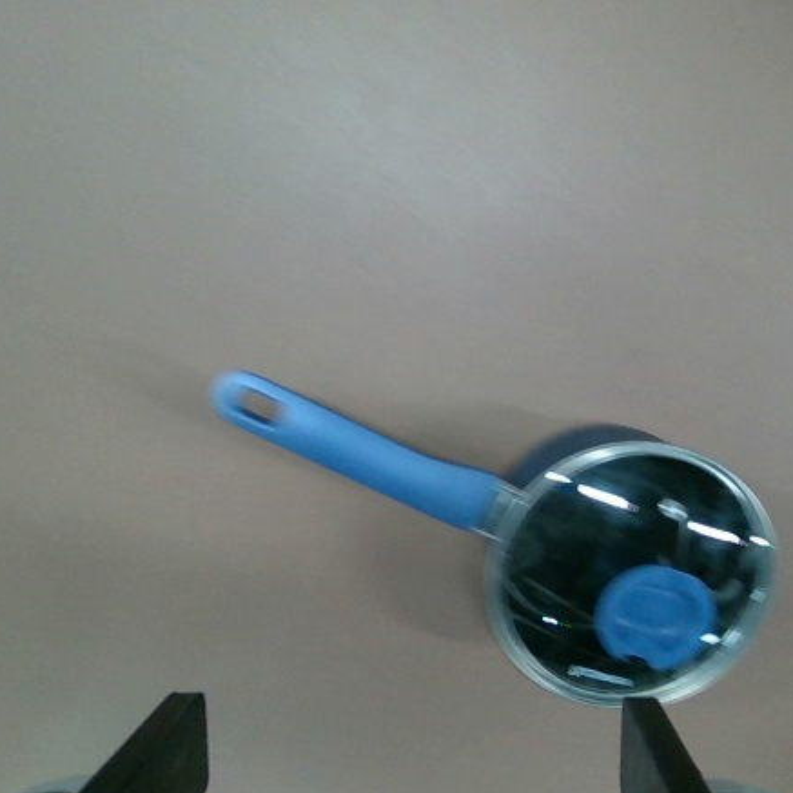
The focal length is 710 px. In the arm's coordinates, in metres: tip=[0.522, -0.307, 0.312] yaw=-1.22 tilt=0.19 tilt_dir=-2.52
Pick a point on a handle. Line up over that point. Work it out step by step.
Handle: at (458, 494)
Spot straight below the gripper: (420, 408)
Gap right in the image: about 0.021 m
Gap up in the image: about -0.034 m
Image right, in the arm's axes = (cos(yaw), sin(yaw)) = (cos(-1.22), sin(-1.22)) = (0.344, -0.939)
Image up, in the arm's axes = (-sin(yaw), cos(yaw)) = (0.939, 0.344)
Move = gap right * image right + gap up * image up = 0.021 * (0.344, -0.939) + (-0.034) * (0.939, 0.344) = (-0.025, -0.031) m
Goal = tip + move = (0.522, -0.307) + (-0.025, -0.031) = (0.497, -0.338) m
Distance to move = sqrt((-0.025)^2 + (-0.031)^2) = 0.040 m
Lined up before the move (within 0.02 m)? 0.040 >= 0.02, so no
